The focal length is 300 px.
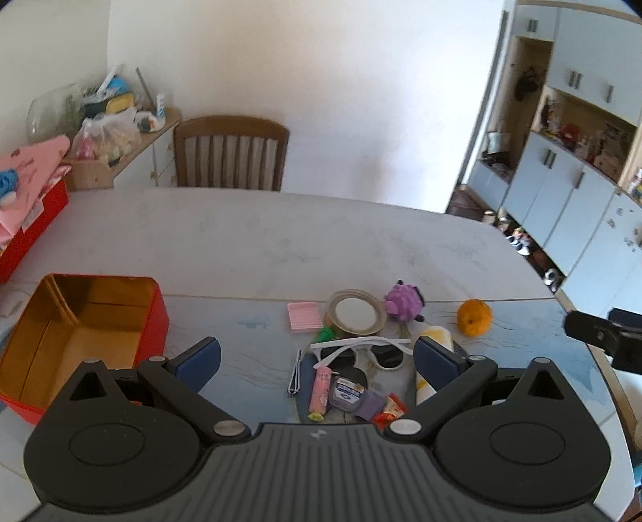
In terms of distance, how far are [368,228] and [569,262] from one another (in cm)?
201.0

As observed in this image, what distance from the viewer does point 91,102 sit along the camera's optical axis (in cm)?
61.2

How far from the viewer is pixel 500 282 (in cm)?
49.8

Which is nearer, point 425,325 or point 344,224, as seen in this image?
point 425,325

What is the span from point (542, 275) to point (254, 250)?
2348 mm

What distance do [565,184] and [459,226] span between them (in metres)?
1.84

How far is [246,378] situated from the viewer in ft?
0.98

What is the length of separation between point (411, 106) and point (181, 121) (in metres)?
0.94

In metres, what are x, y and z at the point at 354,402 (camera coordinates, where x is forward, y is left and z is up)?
(0.279, -0.036, -0.135)

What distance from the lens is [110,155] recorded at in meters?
0.59

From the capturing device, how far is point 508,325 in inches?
16.36

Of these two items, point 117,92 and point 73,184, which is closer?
point 73,184

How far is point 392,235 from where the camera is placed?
55.5cm

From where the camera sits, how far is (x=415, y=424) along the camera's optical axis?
0.06 m

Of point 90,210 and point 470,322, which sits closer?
point 470,322

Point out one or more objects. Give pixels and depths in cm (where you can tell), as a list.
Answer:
- round mirror [355, 315]
- pink tube [321, 392]: 28.6 cm
- purple toy [403, 301]: 36.7 cm
- open red tin [80, 337]: 28.8 cm
- wooden chair [231, 155]: 109.6 cm
- cluttered sideboard [120, 133]: 60.9 cm

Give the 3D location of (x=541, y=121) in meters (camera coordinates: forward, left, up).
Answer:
(1.781, -1.882, 1.238)

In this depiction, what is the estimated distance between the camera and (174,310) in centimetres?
34.9
